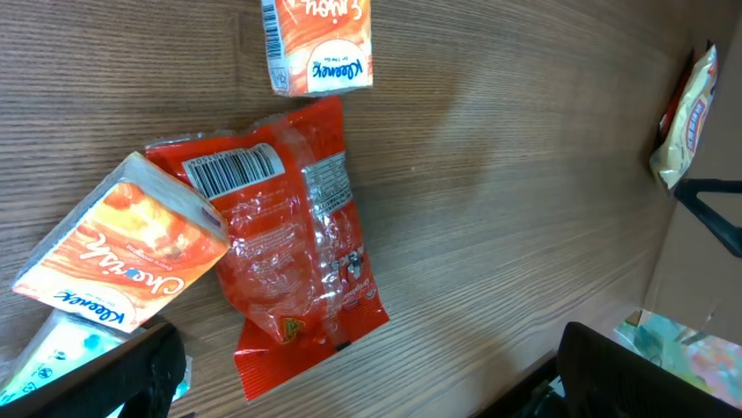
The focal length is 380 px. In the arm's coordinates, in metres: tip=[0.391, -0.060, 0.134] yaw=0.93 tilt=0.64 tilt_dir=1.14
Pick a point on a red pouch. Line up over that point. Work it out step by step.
Red pouch: at (269, 173)
Going straight down, the gripper lands at: (232, 217)
Error right in the image ≈ 0.021 m
Error up in the image ≈ 0.019 m
Image right, in the arm's axes = (cos(yaw), sin(yaw)) = (cos(0.93), sin(0.93)) = (0.598, 0.802)
Image up, in the arm's axes = (-sin(yaw), cos(yaw)) = (-0.802, 0.598)
Move = error right × image right + error up × image up = 0.021 × (0.598, 0.802) + 0.019 × (-0.802, 0.598) = (-0.003, 0.028) m
New position = tip + move = (0.391, -0.060) + (-0.003, 0.028) = (0.388, -0.032) m
Length of the move = √((-0.003)² + 0.028²) = 0.028 m
Lined up already (within 0.02 m)? 0.028 ≥ 0.02, so no
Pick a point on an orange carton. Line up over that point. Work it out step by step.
Orange carton: at (137, 242)
Going straight down, the gripper lands at: (232, 217)
Error right in the image ≈ -0.041 m
Error up in the image ≈ 0.000 m
Image right, in the arm's axes = (cos(yaw), sin(yaw)) = (cos(0.93), sin(0.93)) = (0.598, 0.802)
Image up, in the arm's axes = (-sin(yaw), cos(yaw)) = (-0.802, 0.598)
Move = error right × image right + error up × image up = -0.041 × (0.598, 0.802) + 0.000 × (-0.802, 0.598) = (-0.025, -0.033) m
New position = tip + move = (0.391, -0.060) + (-0.025, -0.033) = (0.366, -0.093) m
Length of the move = √((-0.025)² + (-0.033)²) = 0.041 m
Lined up already (within 0.02 m)? 0.041 ≥ 0.02, so no
